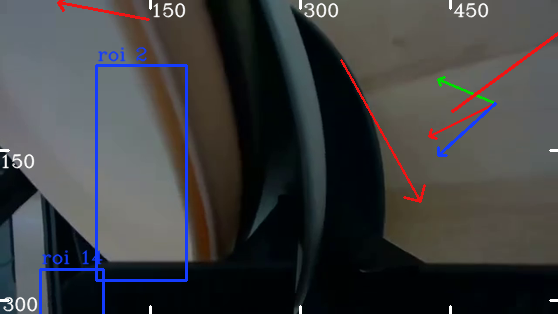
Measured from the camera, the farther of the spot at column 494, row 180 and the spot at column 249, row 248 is the spot at column 494, row 180.
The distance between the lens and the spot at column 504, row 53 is 10 centimetres.
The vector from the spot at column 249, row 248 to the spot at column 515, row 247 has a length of 10 centimetres.
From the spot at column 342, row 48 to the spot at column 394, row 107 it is 4 centimetres.
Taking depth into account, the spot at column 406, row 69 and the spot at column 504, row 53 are 3 centimetres apart.
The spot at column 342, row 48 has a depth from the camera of 13 centimetres.
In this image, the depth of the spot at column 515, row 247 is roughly 10 centimetres.
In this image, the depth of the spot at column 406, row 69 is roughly 12 centimetres.
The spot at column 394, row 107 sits 12 centimetres from the camera.
